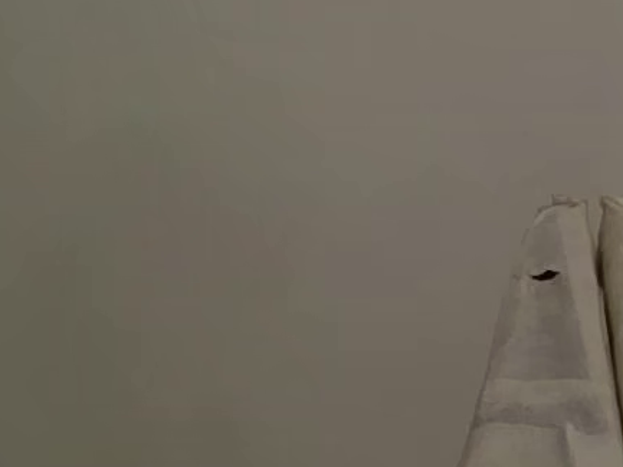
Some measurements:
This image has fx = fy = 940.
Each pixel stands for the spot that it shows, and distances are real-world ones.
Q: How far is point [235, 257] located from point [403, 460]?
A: 23.1 centimetres
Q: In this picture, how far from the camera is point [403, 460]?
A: 62.7 centimetres
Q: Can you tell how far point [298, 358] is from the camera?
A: 53.0 centimetres
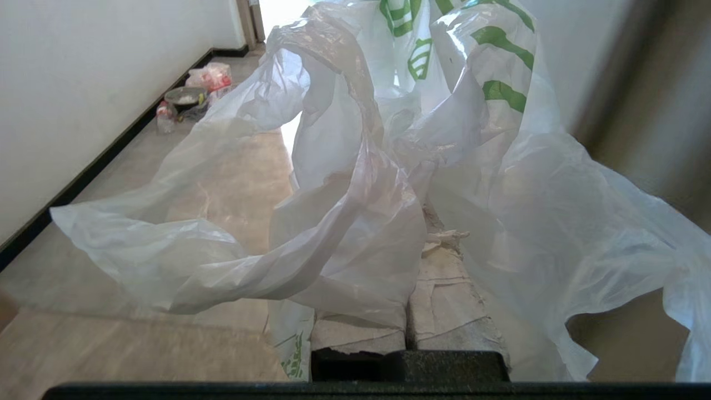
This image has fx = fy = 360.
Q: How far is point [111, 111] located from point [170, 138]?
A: 21.0 centimetres
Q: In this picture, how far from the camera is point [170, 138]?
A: 142.4 centimetres
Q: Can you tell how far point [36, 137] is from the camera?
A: 104.6 centimetres
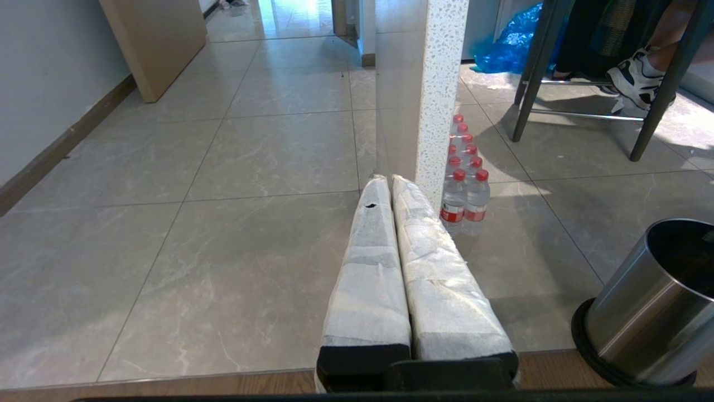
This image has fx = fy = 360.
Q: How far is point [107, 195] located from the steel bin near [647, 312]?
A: 154.8 centimetres
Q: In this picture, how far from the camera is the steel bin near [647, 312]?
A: 63.8 centimetres
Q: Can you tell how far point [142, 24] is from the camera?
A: 176.5 centimetres
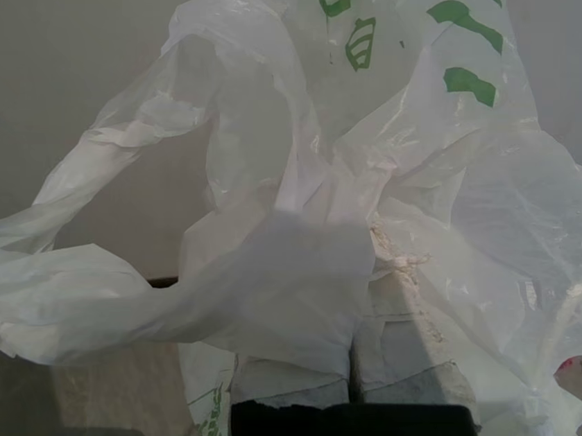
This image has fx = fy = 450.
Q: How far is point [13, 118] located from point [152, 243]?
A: 29.7 centimetres
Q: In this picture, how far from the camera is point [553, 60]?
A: 59.7 centimetres
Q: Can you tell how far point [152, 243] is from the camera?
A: 76.1 centimetres
